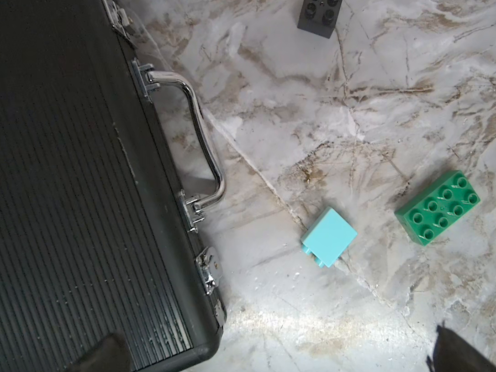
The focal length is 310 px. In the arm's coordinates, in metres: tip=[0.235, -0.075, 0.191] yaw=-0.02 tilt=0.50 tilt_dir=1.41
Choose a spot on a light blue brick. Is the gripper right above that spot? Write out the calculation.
Light blue brick: at (329, 236)
Where the gripper would land: (264, 238)
Gap right in the picture ≈ 0.055 m
Gap up in the picture ≈ 0.003 m
Picture right, in the arm's axes = (cos(yaw), sin(yaw)) = (cos(-0.02), sin(-0.02)) = (1.000, -0.020)
Picture up, in the arm's axes = (-sin(yaw), cos(yaw)) = (0.020, 1.000)
Move = gap right * picture right + gap up * picture up = 0.055 * (1.000, -0.020) + 0.003 * (0.020, 1.000) = (0.055, 0.002) m
Target = tip + move = (0.235, -0.075) + (0.055, 0.002) = (0.290, -0.073) m
Distance to move = sqrt(0.055^2 + 0.002^2) = 0.055 m
Lined up (within 0.02 m)? 0.055 >= 0.02, so no
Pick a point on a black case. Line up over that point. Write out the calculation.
Black case: at (24, 240)
Where the gripper would land: (264, 238)
Gap right in the picture ≈ -0.163 m
Gap up in the picture ≈ 0.012 m
Picture right, in the arm's axes = (cos(yaw), sin(yaw)) = (cos(-0.02), sin(-0.02)) = (1.000, -0.020)
Picture up, in the arm's axes = (-sin(yaw), cos(yaw)) = (0.020, 1.000)
Move = gap right * picture right + gap up * picture up = -0.163 * (1.000, -0.020) + 0.012 * (0.020, 1.000) = (-0.163, 0.015) m
Target = tip + move = (0.235, -0.075) + (-0.163, 0.015) = (0.072, -0.060) m
Distance to move = sqrt((-0.163)^2 + 0.015^2) = 0.164 m
Lined up already (within 0.02 m)? 0.164 >= 0.02, so no
